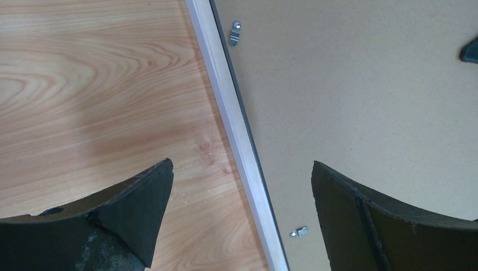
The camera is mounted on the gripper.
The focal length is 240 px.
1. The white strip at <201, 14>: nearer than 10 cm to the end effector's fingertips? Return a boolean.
false
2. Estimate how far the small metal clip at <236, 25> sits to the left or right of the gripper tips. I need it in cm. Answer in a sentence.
The lateral move that lines the hand up with the small metal clip at <236, 25> is 0.6 cm to the left.
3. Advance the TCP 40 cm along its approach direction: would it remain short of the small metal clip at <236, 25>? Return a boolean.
false
